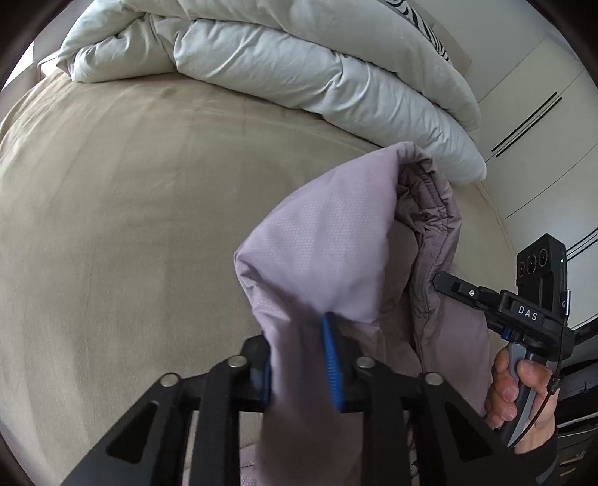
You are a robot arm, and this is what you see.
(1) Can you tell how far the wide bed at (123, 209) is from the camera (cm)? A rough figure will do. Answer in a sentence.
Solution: The z-distance from the camera to the wide bed at (123, 209) is 13 centimeters.
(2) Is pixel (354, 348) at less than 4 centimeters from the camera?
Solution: No
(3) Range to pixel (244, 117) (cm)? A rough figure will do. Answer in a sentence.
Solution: The range from the camera to pixel (244, 117) is 25 centimeters.
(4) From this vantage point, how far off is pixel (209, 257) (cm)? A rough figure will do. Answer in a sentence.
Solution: Pixel (209, 257) sits 16 centimeters from the camera.
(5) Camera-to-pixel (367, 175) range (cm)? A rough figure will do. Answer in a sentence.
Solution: Relative to the camera, pixel (367, 175) sits at a depth of 10 centimeters.
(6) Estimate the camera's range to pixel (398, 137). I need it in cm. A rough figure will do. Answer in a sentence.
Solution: Pixel (398, 137) sits 36 centimeters from the camera.
